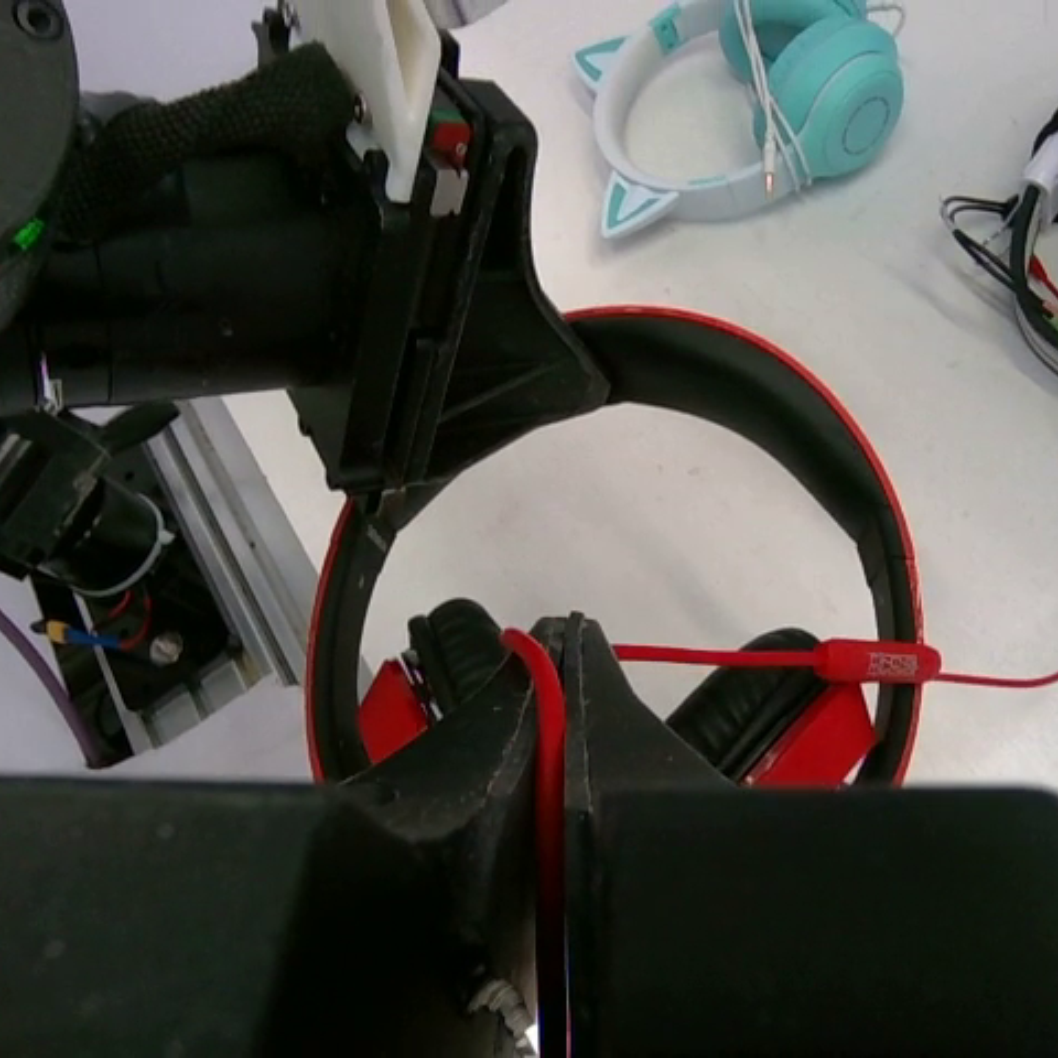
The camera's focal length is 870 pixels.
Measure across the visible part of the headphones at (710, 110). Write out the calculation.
Actual span ≈ 18.7 cm
Edges: (594, 130), (900, 78)
Apparent span = √((900 - 594)² + (130 - 78)²) = 310 px
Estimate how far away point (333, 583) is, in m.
0.235
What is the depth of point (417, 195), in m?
0.162
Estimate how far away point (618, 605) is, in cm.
44.4
